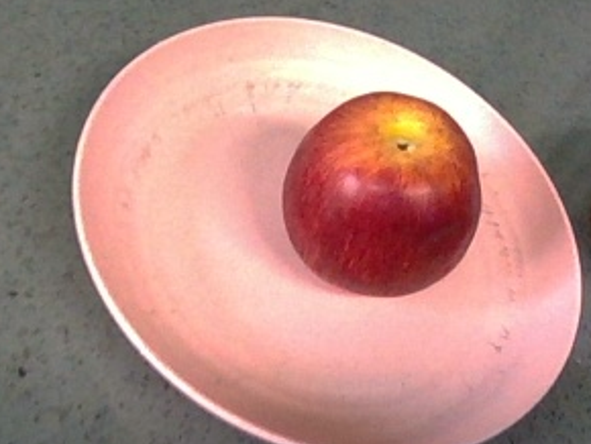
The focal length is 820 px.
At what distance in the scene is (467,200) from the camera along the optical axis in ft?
1.026

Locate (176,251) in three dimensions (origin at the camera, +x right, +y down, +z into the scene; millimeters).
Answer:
(-48, 12, 332)

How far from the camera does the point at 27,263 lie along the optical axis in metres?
0.312

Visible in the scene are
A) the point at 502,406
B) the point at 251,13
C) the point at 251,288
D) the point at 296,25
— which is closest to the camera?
the point at 502,406

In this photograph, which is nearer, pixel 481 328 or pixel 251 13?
pixel 481 328

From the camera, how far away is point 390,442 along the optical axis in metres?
0.296

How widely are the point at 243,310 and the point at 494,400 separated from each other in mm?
106

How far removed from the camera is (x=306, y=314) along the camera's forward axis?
13.12 inches

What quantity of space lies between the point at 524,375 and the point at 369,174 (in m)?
0.107

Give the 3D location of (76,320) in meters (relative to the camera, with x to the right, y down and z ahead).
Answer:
(-0.081, 0.037, 0.303)

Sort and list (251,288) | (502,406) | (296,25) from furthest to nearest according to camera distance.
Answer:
(296,25) > (251,288) > (502,406)

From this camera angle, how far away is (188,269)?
329 millimetres

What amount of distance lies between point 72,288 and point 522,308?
0.193 m

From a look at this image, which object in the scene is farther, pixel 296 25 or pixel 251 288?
pixel 296 25

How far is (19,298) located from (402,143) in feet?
0.501

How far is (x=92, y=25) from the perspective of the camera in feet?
1.310

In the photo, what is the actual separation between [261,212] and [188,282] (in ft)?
0.168

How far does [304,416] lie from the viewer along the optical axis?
30.1 centimetres

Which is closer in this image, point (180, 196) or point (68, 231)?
point (68, 231)

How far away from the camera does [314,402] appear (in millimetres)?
308

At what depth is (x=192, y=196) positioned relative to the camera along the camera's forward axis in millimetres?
352

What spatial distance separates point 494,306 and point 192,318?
138 millimetres

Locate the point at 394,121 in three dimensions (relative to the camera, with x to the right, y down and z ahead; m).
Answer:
(0.038, -0.038, 0.314)
